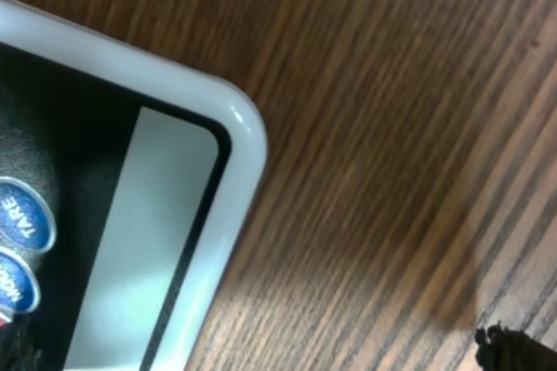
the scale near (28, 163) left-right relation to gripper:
Left.
